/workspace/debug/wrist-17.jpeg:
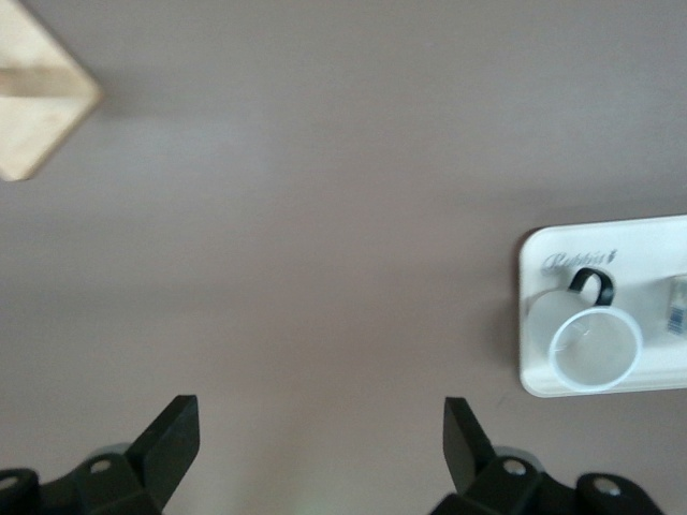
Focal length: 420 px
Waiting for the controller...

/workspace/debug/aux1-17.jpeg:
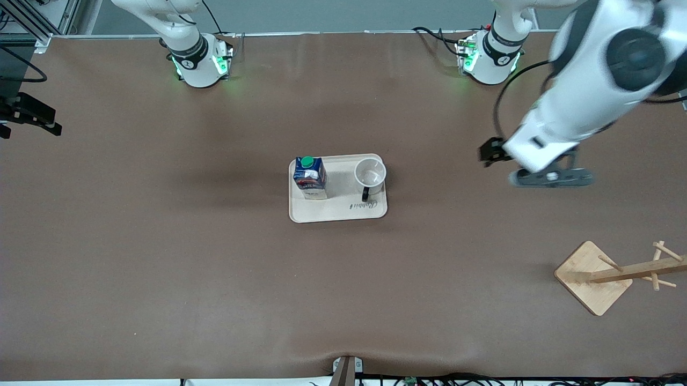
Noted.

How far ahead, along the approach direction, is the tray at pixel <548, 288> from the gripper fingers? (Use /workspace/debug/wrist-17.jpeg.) approx. 0.346 m
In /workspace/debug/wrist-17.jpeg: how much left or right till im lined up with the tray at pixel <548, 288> 0.256 m right
